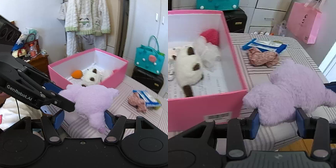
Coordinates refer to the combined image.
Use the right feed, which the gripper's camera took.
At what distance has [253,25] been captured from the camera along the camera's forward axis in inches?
50.22

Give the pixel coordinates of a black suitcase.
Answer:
(236, 19)

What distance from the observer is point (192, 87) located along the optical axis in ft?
1.026

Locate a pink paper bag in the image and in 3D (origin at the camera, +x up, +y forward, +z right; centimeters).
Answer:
(303, 23), at (46.8, 97.9, 38.3)

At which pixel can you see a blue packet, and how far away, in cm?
(265, 45), 45.0 cm

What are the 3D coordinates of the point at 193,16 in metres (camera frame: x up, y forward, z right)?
(0.184, 0.352, -0.173)

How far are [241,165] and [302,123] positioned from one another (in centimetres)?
7.9

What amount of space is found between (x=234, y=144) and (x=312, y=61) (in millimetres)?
522

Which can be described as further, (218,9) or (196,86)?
(218,9)

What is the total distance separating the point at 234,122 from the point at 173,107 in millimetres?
125

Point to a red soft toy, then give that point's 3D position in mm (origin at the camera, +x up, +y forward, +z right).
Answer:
(211, 36), at (134, 389, -121)

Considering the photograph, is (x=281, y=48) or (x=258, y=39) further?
(x=258, y=39)

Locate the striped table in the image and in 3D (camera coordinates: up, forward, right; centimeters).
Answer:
(273, 132), at (-10.4, 29.2, 4.2)

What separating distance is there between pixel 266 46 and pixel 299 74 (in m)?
0.297

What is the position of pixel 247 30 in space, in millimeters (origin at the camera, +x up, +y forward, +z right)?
(501, 1307, -53)

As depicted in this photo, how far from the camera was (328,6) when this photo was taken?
0.810 meters

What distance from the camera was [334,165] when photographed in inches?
1.77

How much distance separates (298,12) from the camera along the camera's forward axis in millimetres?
1009

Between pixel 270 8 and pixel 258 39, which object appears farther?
pixel 270 8

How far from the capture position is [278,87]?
0.162 m

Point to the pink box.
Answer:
[180, 111]

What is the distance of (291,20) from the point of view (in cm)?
109.7

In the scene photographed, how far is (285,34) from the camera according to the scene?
126.7 cm
